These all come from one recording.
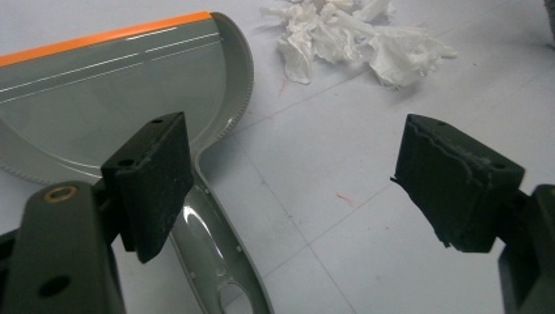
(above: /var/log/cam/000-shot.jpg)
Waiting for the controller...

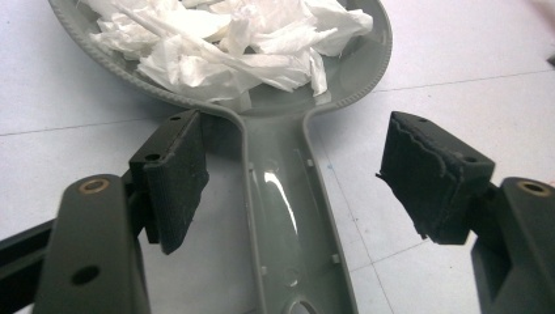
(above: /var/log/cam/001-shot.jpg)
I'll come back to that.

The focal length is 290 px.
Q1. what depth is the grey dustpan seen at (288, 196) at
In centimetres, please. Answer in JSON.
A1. {"value_cm": 8.9}

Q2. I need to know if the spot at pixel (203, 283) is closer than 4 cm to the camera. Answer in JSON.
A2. {"value": false}

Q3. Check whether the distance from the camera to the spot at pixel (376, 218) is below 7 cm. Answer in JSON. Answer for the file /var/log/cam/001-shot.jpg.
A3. {"value": false}

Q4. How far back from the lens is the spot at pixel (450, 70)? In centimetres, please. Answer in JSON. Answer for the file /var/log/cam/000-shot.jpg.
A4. {"value_cm": 27.4}

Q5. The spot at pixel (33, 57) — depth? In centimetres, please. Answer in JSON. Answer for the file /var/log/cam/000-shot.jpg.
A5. {"value_cm": 20.1}

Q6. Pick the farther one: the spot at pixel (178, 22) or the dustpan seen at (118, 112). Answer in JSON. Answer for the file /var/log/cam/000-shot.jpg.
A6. {"value": "spot at pixel (178, 22)"}

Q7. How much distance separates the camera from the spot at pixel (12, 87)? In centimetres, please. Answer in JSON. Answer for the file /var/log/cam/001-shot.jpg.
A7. {"value_cm": 12.2}

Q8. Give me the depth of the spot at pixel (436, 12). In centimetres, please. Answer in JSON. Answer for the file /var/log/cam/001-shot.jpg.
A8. {"value_cm": 24.3}

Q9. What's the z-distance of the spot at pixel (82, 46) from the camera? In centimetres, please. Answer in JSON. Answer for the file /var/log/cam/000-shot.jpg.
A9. {"value_cm": 21.2}

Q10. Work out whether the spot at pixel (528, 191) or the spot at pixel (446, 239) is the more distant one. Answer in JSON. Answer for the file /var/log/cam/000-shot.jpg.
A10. {"value": "spot at pixel (528, 191)"}

